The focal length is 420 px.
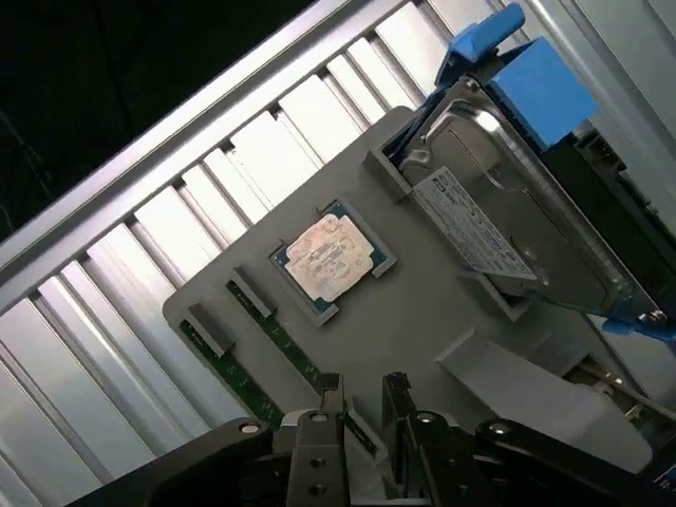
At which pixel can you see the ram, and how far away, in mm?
(241,368), 265 mm

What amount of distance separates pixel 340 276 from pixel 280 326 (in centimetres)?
5.1

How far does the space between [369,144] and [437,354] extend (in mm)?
143

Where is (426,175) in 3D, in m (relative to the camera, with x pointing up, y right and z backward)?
(0.040, 0.043, -0.200)

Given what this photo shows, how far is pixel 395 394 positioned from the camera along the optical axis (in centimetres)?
13.4

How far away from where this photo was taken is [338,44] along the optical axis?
27.1 centimetres

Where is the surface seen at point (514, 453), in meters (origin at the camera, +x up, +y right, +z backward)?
(-0.044, 0.040, -0.093)

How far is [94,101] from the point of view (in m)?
1.04

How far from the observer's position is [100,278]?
0.27m

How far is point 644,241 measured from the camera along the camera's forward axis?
0.12 meters

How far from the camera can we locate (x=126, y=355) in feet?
0.89

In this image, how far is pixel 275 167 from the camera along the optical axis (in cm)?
27.1

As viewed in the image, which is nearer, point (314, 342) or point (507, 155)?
point (507, 155)

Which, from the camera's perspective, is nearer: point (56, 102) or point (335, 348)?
point (335, 348)

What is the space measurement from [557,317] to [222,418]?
23.0 centimetres

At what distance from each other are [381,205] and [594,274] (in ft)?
0.49

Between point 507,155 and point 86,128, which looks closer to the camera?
point 507,155

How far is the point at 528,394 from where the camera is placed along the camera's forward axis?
16.5cm
